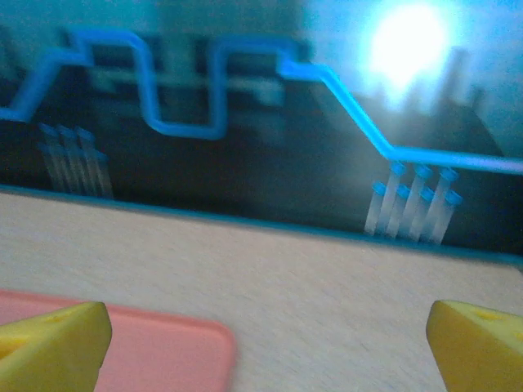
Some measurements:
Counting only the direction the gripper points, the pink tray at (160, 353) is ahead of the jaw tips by 17.1 cm.
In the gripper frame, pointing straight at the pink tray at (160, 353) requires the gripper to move down.
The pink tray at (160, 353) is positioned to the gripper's left.
